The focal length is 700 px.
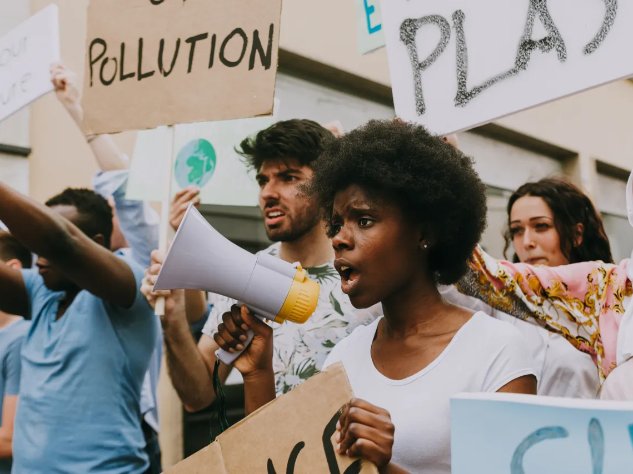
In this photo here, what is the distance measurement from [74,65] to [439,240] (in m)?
2.71

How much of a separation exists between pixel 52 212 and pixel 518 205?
1.59 metres

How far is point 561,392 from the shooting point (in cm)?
185

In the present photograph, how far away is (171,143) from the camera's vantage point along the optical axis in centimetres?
190

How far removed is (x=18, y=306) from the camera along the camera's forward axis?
253 centimetres

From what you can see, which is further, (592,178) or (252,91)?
(592,178)

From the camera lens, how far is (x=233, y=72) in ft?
5.96

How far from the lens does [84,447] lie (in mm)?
2120

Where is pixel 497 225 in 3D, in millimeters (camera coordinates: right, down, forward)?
(1581, -99, 6067)

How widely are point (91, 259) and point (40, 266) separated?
0.41 meters

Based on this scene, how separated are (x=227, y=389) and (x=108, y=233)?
160 centimetres

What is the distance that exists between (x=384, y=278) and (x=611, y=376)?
46cm

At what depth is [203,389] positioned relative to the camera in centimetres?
207

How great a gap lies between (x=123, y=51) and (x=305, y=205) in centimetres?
69

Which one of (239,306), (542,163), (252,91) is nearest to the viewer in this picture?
(239,306)

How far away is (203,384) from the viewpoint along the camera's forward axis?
206 centimetres

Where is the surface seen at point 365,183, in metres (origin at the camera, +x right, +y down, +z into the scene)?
(0.10, -0.11, 1.49)

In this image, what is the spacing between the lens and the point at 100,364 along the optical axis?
2203 millimetres

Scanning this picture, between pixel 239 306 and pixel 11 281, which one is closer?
pixel 239 306

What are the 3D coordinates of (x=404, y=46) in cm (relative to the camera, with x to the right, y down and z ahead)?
(23, -49, 178)

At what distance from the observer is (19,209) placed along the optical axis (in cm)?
195

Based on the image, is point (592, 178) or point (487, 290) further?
point (592, 178)

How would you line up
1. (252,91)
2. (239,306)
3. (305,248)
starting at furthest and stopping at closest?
(305,248), (252,91), (239,306)
